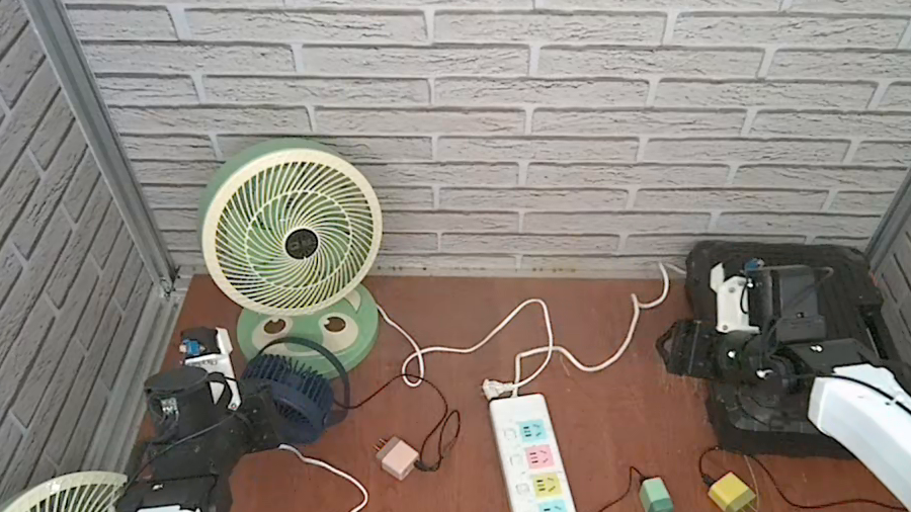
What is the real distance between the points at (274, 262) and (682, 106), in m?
0.601
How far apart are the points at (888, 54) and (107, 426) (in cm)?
120.7
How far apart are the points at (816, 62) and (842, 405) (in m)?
0.586
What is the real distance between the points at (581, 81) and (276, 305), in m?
0.513
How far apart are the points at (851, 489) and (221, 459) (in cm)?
80.4
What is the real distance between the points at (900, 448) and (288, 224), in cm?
70.3
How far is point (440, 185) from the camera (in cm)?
113.1
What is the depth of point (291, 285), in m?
0.969
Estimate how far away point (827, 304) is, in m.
1.101
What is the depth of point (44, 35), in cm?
90.9
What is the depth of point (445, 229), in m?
1.201
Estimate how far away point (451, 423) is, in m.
1.043
